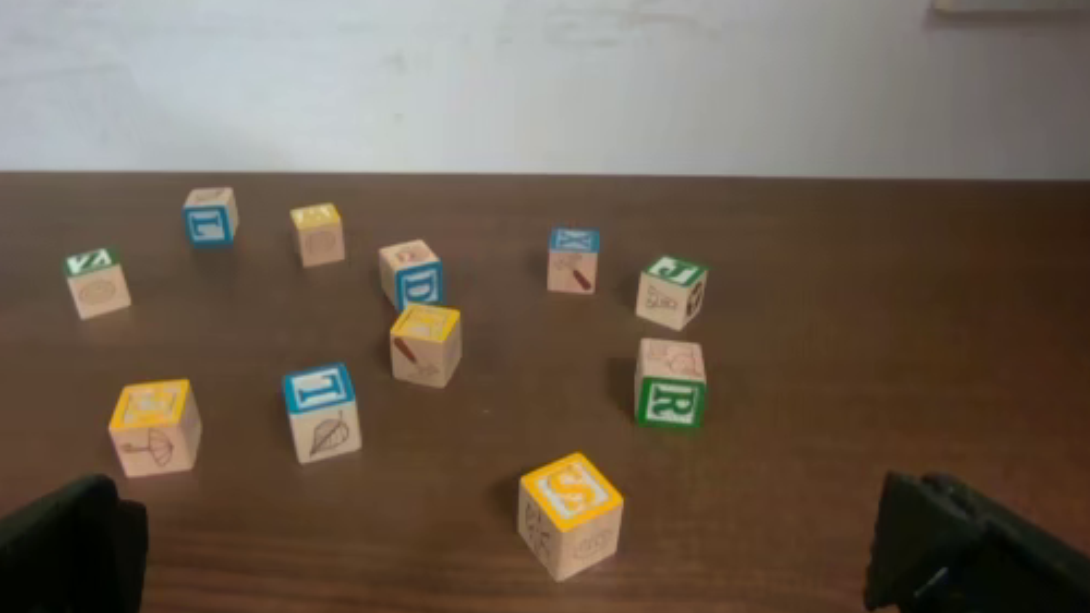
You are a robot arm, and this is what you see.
What distance separates the W-sided cube seen at (319,395) from the camera?
[A] 16.1 centimeters
[B] 32.0 centimeters
B
Compared to 2 centimeters, is the green R-sided cube seen at (668,391) wider?
[A] Yes
[B] No
A
Sanity check: how long is the W-sided cube seen at (319,395) really?
[A] 4.1 centimeters
[B] 2.5 centimeters
A
How wide does the W-sided cube seen at (319,395) measure?
[A] 0.7 centimeters
[B] 3.0 centimeters
[C] 1.5 centimeters
[D] 6.0 centimeters
B
I'd like to know the distance between the W-sided cube seen at (319,395) and the green R-sided cube seen at (668,391).
[A] 16.3 centimeters
[B] 10.5 centimeters
A
